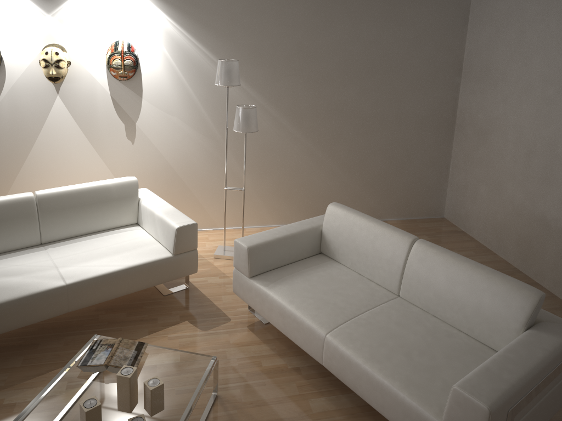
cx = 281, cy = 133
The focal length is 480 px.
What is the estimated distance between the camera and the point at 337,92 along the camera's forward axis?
4.61m

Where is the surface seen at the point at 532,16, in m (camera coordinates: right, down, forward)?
(2.06, -0.96, 3.94)

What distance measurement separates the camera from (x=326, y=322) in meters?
2.59

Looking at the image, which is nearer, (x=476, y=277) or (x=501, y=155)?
(x=476, y=277)

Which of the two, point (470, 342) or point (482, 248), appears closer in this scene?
point (470, 342)

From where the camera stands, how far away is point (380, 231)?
3025 millimetres

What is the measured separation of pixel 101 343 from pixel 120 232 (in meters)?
1.16

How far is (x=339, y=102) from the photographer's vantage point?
464 centimetres

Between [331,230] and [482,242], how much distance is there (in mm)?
2062

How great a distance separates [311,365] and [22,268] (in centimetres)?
186

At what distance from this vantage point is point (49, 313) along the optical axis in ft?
9.27

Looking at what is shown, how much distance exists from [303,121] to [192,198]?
1.28m

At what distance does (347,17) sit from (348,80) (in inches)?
23.4

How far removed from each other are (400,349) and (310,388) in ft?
1.97

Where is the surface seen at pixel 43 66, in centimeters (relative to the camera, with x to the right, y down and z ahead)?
(-192, -54, 388)

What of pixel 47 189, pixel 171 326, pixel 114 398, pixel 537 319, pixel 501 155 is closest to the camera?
pixel 114 398

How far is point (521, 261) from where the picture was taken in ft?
13.4

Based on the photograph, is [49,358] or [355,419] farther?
[49,358]

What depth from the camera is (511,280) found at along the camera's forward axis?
7.95 feet

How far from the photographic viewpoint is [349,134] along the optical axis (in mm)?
4741

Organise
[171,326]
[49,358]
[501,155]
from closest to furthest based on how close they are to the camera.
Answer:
1. [49,358]
2. [171,326]
3. [501,155]

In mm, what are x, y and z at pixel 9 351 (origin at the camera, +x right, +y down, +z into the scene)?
(-1595, 1282, 2824)

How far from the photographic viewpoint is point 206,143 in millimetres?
4426
